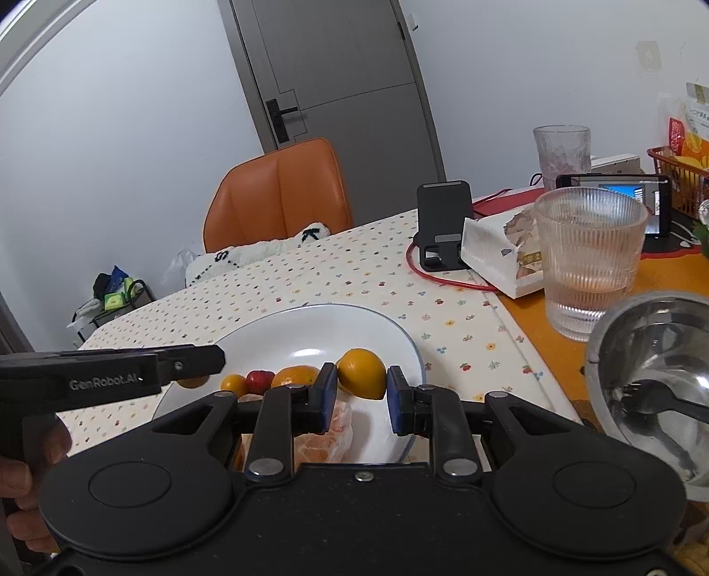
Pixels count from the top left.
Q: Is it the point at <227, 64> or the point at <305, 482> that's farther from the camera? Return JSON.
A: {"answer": "point at <227, 64>"}
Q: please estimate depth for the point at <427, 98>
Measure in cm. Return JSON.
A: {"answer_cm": 150}
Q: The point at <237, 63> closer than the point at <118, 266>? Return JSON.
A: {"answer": true}
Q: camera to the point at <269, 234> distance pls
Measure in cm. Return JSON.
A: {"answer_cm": 87}
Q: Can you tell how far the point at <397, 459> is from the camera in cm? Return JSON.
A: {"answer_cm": 14}
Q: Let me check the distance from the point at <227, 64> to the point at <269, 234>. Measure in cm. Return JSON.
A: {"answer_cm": 117}
